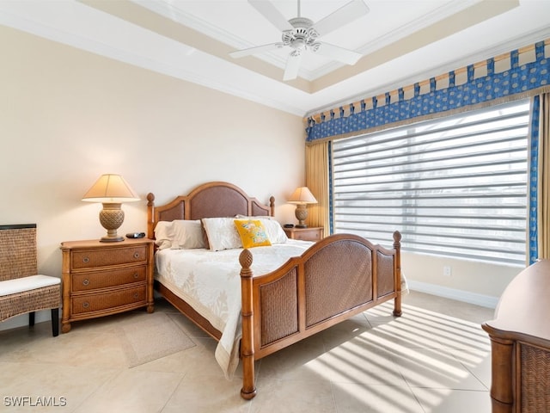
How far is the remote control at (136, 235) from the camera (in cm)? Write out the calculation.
Edges: (125, 236), (145, 235)
Actual size across the view ≈ 21.6 cm
Size in the image = sqrt((145 - 125)^2 + (236 - 235)^2) = 20 px
Focal length ≈ 270 px
Depth = focal length * actual size / size in the image = 270 * 21.6 / 20 = 291.6 cm
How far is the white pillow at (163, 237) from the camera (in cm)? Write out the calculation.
Edges: (163, 221), (161, 249)
Actual size across the view ≈ 32.5 cm
Size in the image = sqrt((163 - 161)^2 + (249 - 221)^2) = 28 px
Depth = focal length * actual size / size in the image = 270 * 32.5 / 28 = 313.4 cm
